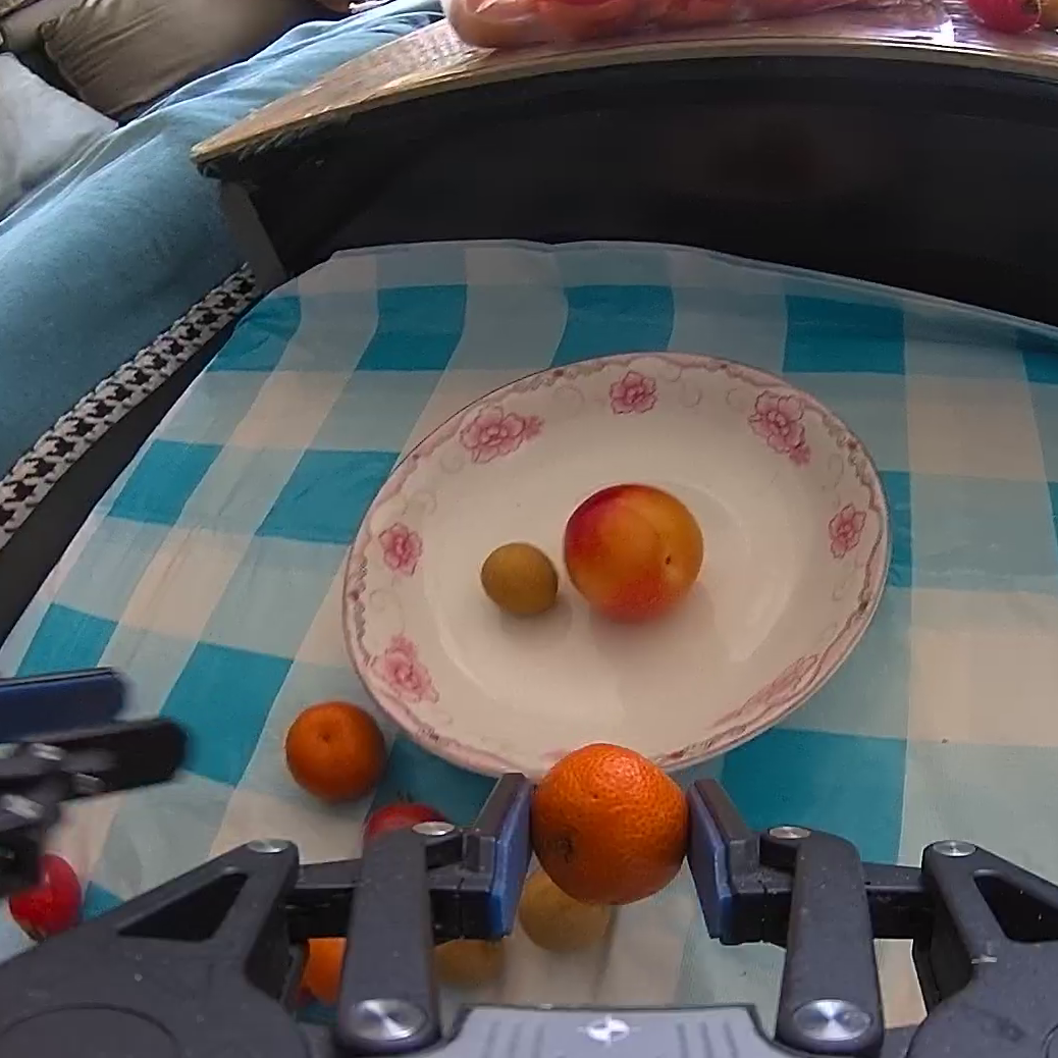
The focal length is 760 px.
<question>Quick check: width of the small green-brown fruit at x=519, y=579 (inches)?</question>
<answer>1.1 inches</answer>
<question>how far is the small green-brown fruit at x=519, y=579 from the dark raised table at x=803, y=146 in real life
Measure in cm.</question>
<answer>21.7 centimeters</answer>
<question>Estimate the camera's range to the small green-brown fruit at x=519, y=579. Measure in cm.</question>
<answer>25.7 centimeters</answer>
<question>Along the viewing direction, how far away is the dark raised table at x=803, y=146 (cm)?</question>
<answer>26.7 centimeters</answer>
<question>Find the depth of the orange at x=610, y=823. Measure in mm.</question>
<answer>126 millimeters</answer>
